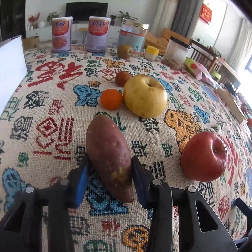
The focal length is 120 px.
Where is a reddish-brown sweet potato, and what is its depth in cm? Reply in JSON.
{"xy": [109, 153], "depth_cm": 10.2}
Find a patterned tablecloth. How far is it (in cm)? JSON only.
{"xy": [49, 108], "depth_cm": 16.3}
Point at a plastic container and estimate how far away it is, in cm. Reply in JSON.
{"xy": [177, 50], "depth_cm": 30.9}
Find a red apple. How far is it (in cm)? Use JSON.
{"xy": [204, 155], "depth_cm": 9.8}
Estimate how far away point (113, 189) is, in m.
0.101
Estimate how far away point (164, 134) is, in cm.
16.6
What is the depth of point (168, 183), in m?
0.122
